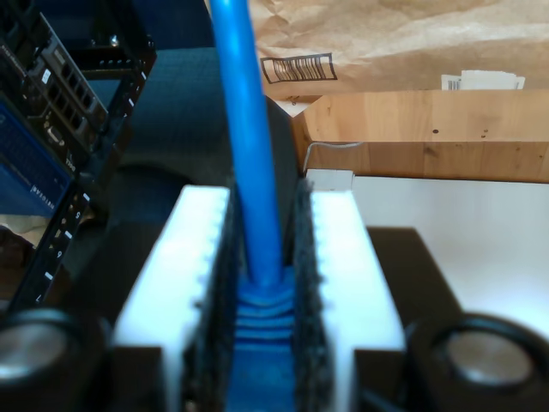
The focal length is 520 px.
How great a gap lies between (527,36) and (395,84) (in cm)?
12.3

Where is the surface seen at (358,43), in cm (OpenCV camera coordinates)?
(7.1, -14.8, 48.4)

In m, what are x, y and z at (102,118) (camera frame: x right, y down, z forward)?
(-0.183, -0.087, 0.538)

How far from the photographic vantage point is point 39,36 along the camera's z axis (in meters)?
0.45

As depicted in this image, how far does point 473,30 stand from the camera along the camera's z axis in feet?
1.47

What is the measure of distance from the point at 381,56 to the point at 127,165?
33.05 inches

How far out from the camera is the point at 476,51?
0.46 meters

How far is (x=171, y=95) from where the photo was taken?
1.26 metres

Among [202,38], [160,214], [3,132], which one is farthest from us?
[160,214]

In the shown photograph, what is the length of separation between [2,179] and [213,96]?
829 mm

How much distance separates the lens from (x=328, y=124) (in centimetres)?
75.0

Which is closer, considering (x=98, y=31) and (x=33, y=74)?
(x=33, y=74)

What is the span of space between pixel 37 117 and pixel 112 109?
0.412 ft

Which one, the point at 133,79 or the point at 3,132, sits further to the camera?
the point at 133,79

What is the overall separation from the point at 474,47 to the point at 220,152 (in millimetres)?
740

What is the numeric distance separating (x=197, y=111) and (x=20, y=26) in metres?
0.79

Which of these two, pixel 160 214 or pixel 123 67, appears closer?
pixel 123 67

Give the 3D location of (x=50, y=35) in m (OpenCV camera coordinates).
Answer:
(-0.203, -0.148, 0.463)

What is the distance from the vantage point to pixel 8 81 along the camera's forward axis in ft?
1.38

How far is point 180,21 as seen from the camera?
23.95 inches

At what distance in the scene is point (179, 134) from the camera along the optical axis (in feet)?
3.85

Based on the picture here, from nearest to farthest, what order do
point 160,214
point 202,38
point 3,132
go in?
point 3,132
point 202,38
point 160,214

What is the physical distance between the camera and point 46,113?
18.32 inches
